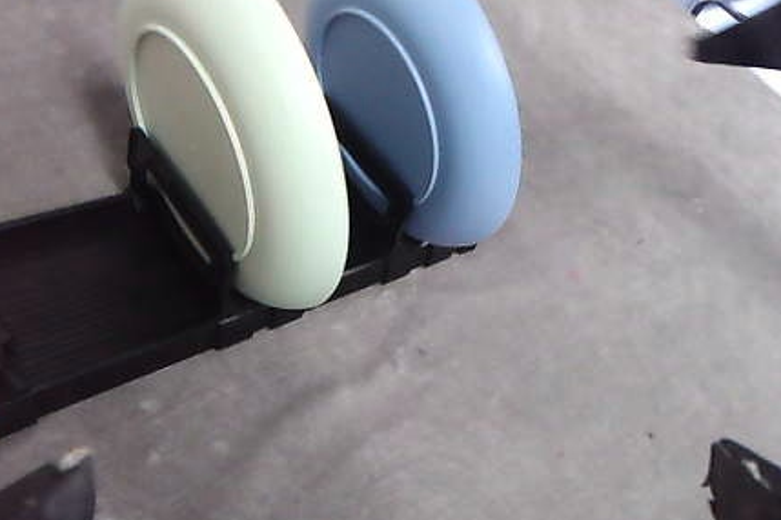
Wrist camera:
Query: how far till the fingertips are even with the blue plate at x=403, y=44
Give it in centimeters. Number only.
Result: 34.3
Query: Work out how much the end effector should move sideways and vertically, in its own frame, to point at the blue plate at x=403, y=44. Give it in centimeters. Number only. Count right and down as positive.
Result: [-0.1, -3.1]
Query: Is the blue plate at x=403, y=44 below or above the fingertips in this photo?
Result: above
